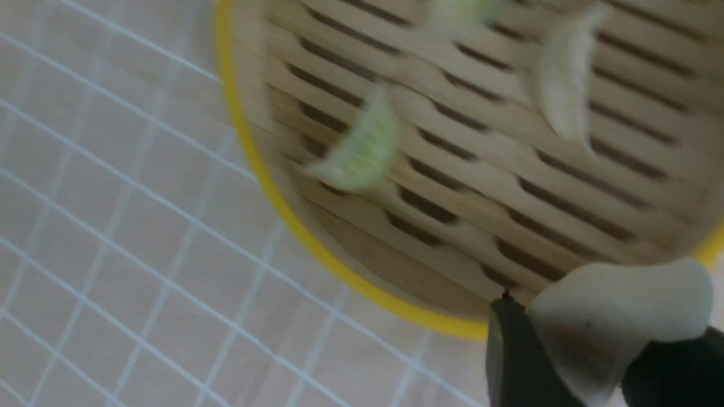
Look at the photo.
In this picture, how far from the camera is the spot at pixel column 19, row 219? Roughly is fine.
Around 13in.
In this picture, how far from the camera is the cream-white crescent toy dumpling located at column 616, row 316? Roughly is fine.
Around 4in.
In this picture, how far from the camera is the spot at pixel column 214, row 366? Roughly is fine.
Around 12in.
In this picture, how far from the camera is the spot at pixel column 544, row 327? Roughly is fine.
Around 4in.
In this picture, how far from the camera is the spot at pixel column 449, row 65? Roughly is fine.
Around 9in.
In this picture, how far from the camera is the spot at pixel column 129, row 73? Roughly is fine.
Around 12in.
